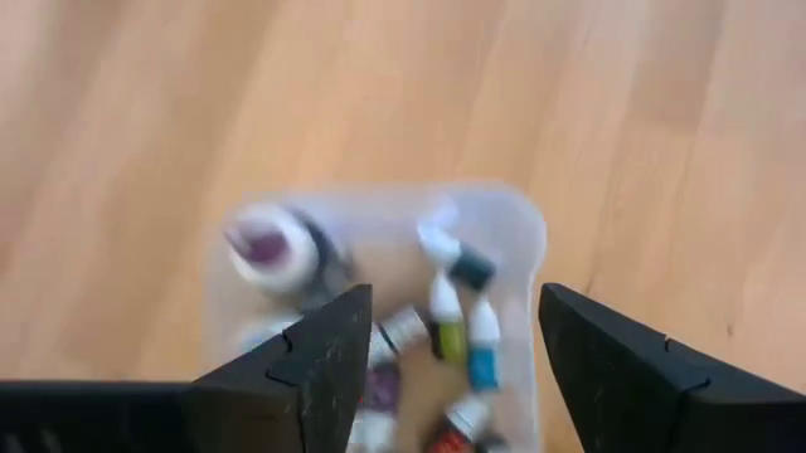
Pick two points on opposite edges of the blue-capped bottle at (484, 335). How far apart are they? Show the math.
Actual span ~ 5.1 cm
Edge pixels: (483, 390), (485, 297)
Span in the image = sqrt((485 - 483)**2 + (390 - 297)**2) = 93 px
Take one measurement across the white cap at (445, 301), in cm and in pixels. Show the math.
Actual span ~ 2.5 cm
Edge pixels: (445, 276), (445, 321)
Span in the image = 321 - 276 = 45 px
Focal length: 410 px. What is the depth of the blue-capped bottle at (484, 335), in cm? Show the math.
Distance from the camera = focal length * actual span / span in the image = 410 * 5.1 / 93 = 22.5 cm
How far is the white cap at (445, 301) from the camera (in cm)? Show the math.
Distance from the camera = focal length * actual span / span in the image = 410 * 2.5 / 45 = 22.8 cm
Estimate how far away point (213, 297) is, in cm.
23.7
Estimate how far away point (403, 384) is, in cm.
23.2
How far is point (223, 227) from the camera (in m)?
0.242
